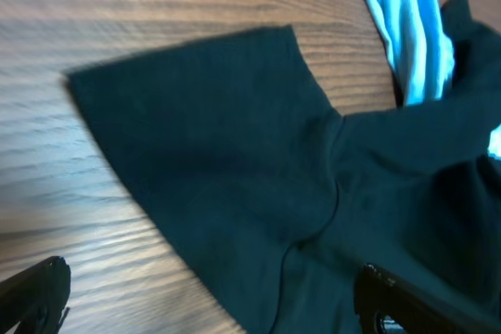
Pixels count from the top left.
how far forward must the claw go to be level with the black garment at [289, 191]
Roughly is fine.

10 centimeters

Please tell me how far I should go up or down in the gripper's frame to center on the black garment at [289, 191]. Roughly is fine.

3 centimeters down

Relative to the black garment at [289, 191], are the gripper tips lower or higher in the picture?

Lower

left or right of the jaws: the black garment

Right

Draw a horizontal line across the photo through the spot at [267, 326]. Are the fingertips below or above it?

Above

